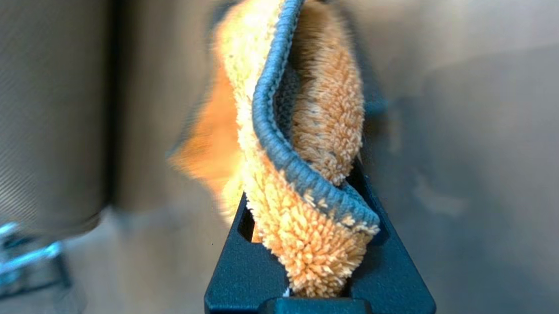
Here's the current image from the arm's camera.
From where the picture was taken, the spot at (x=208, y=256) is about 10 inches away.
Seen from the camera, the spot at (x=545, y=100) lies at a depth of 3 inches.
The spot at (x=103, y=145) lies at a distance from the spot at (x=517, y=71) of about 14 inches.
The segment joining the spot at (x=61, y=48) and the spot at (x=208, y=256) has a length of 8 inches.
